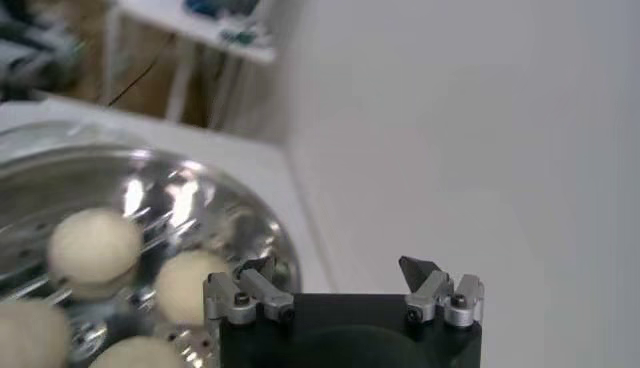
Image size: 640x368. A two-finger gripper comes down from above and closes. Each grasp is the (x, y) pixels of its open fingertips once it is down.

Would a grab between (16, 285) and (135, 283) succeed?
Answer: No

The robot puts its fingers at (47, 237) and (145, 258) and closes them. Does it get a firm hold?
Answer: Yes

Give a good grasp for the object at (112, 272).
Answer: [[41, 253], [148, 245]]

